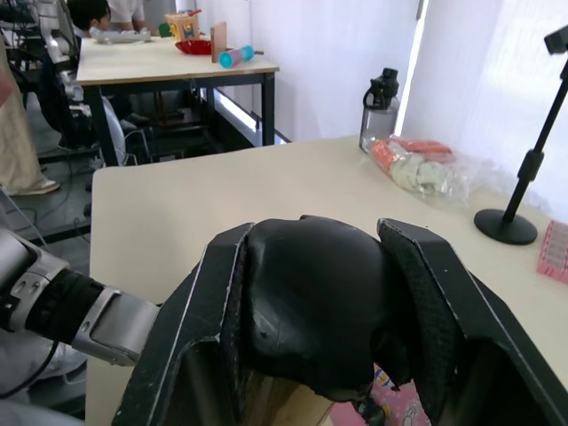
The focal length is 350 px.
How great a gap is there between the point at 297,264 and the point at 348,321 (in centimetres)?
1.6

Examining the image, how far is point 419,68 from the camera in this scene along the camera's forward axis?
35.72 inches

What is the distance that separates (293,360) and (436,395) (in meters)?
0.027

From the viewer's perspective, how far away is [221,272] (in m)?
0.067

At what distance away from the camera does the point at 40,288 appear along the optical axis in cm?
29.8

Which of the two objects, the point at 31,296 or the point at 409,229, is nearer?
the point at 409,229

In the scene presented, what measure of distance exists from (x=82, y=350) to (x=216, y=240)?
0.302 metres

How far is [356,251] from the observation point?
80mm

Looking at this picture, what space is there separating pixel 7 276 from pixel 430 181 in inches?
25.96

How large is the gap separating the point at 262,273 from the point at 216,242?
0.013 metres

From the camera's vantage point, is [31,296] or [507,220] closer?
[31,296]

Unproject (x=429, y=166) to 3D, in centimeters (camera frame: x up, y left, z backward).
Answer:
(8.4, -29.3, -70.0)

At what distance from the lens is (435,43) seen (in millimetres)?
854

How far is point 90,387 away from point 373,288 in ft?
1.310

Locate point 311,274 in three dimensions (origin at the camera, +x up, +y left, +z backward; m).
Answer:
(-0.014, -0.006, -0.072)

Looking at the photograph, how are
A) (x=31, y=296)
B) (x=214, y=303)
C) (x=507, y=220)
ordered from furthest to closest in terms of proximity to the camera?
1. (x=507, y=220)
2. (x=31, y=296)
3. (x=214, y=303)

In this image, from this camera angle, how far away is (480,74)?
76.0 centimetres

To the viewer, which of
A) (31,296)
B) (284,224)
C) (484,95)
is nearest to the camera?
(284,224)

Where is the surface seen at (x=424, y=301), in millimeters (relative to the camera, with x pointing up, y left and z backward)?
(-18, -27, -67)

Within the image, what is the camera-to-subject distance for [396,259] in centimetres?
8.1

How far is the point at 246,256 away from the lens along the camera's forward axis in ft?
0.261

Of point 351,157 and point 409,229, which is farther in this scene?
point 351,157

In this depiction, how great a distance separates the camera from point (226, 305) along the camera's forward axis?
0.200 ft
